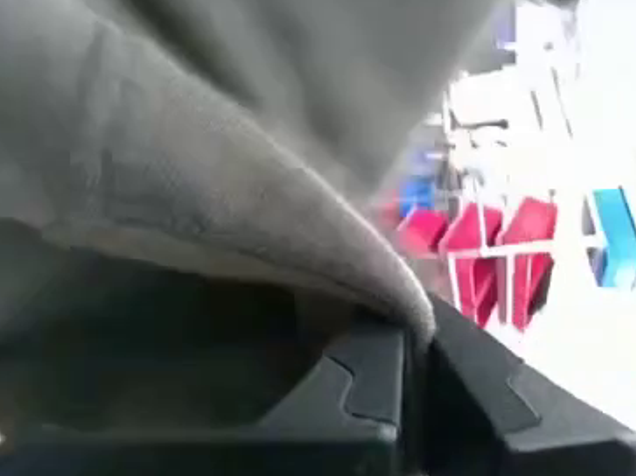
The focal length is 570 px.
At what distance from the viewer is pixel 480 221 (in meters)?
3.204

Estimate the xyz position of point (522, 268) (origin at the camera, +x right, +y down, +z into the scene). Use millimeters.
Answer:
(1164, 172, 3155)

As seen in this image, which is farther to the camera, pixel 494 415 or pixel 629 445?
pixel 494 415

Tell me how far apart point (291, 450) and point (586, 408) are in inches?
1.62

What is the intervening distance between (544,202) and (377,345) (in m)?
3.362

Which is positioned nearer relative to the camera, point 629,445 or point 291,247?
point 629,445

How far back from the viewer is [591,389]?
3.195 metres

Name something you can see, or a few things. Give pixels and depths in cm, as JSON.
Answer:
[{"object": "olive garment", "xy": [377, 301], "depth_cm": 9.6}]

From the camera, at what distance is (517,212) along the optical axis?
3.180 meters

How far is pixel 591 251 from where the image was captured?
10.046ft

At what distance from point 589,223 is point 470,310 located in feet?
2.868

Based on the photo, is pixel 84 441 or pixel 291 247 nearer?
pixel 84 441

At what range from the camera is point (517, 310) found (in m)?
3.355

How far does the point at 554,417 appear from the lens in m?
0.060

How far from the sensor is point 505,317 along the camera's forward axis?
11.124 feet

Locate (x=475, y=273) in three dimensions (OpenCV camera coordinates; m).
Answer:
(0.910, 0.204, 3.225)

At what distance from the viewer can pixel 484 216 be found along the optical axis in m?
3.220

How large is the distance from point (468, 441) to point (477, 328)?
0.068 feet
